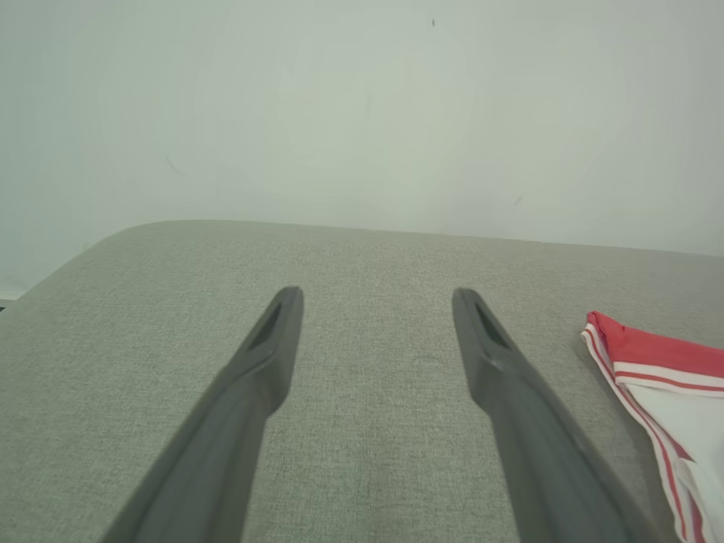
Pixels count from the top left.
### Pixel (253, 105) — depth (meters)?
0.590 m from the camera.

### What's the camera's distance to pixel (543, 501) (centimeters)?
It's roughly 6.0 cm from the lens.

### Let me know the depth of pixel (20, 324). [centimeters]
Somewhere near 30.1 cm.

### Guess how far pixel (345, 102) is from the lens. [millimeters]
Around 587 mm.

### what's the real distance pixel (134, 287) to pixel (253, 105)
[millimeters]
Close to 371 mm.

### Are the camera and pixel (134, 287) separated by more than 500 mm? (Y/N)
N.

